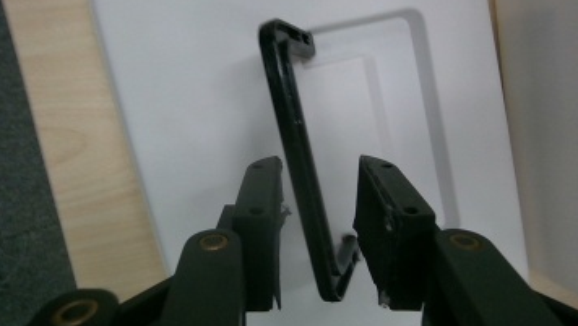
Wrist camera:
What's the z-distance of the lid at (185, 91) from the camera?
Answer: Approx. 15.6cm
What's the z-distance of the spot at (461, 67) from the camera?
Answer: Approx. 17.0cm
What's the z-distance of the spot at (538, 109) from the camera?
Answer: Approx. 17.1cm
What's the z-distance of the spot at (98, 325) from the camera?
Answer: Approx. 5.2cm
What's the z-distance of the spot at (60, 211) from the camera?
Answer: Approx. 17.8cm
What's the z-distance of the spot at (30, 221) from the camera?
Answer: Approx. 81.8cm
